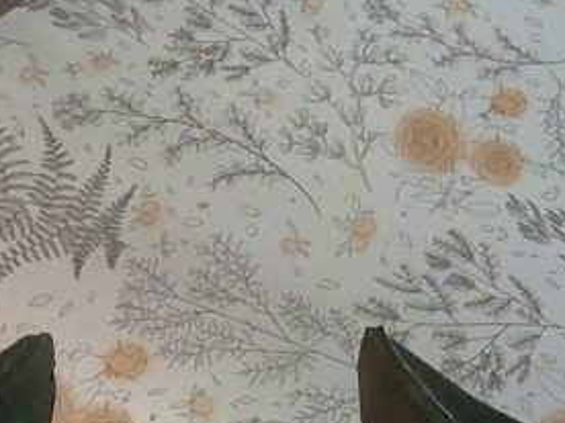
Operator: How far does point x=37, y=215 lie from the point of view of this shot, in cm?
Robot: Somewhere near 42.5 centimetres.
Operator: What's the distance to point x=244, y=119 from the camera position, in cm?
Robot: 45.8 centimetres from the camera.
Operator: So how far away from us is point x=346, y=125 in this picture, in cm?
Robot: 46.5 centimetres, roughly.
Operator: What's the z-distance of point x=418, y=52 from the camera, in cm?
Robot: Maybe 48.6 centimetres.
Operator: Give me the depth of point x=9, y=405. (Unit: cm)
Robot: Roughly 11.2 centimetres from the viewpoint.
Operator: Quick one: depth of point x=537, y=45, in cm?
Robot: I'd say 49.8 centimetres.
Operator: Checking: how far is point x=435, y=223 from my camera right now, in cm?
Robot: The depth is 45.2 centimetres.
